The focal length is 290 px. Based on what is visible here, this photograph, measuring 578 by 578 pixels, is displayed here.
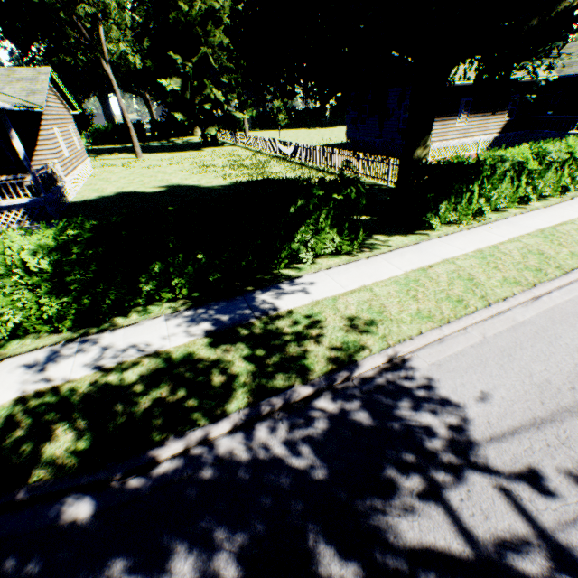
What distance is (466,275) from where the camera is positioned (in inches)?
280

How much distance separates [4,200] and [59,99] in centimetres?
1301

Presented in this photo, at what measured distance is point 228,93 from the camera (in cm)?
1004

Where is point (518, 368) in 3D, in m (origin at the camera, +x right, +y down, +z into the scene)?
(3.79, 1.32, 4.76)

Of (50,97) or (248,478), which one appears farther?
(50,97)

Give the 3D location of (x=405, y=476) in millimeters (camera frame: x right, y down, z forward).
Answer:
(1410, 2277, 3512)

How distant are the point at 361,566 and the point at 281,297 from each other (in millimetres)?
4748

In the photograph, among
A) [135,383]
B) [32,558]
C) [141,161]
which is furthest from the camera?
[141,161]

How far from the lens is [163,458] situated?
3842 millimetres

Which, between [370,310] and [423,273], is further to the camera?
[423,273]

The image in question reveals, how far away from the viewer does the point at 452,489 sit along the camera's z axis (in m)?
3.37

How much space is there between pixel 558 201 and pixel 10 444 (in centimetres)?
1694

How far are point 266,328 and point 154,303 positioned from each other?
3089mm

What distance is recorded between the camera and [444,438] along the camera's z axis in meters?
3.87

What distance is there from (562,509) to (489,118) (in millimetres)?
25768

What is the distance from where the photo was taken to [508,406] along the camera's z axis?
13.8 ft

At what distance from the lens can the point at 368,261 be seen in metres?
8.01

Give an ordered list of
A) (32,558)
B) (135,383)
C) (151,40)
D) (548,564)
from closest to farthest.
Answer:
(548,564), (32,558), (135,383), (151,40)

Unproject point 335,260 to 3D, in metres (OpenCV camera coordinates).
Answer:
(1.35, -0.83, 8.39)

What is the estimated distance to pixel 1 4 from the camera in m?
27.2

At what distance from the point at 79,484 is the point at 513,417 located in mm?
5786

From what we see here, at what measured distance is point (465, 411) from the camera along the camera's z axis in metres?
4.18

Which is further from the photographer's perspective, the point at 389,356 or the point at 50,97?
the point at 50,97
